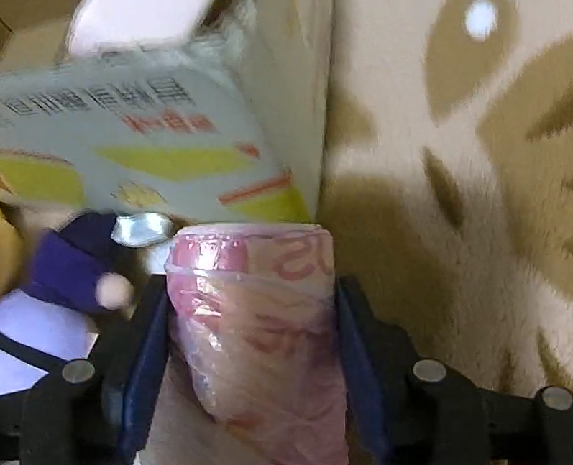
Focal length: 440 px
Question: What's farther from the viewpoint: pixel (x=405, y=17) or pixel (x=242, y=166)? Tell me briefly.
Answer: Pixel (x=405, y=17) sits farther back.

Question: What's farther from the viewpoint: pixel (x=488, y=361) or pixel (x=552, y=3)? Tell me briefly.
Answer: Pixel (x=552, y=3) sits farther back.

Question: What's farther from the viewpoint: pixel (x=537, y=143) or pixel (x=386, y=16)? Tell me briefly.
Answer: Pixel (x=386, y=16) sits farther back.

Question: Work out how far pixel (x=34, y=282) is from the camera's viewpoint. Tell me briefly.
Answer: Its depth is about 15.9 centimetres.

